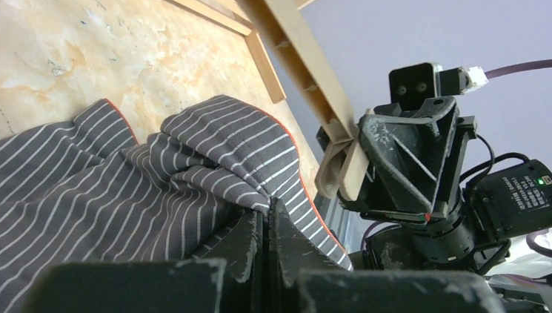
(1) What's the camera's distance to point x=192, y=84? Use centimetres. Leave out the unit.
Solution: 36.2
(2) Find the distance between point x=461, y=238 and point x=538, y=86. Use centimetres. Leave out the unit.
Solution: 46.3
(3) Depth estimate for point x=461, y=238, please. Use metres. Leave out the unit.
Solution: 0.288
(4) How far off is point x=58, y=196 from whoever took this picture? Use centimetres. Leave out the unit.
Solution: 17.2
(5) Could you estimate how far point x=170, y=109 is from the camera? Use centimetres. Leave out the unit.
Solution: 30.7
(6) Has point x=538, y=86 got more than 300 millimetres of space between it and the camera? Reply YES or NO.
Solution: YES
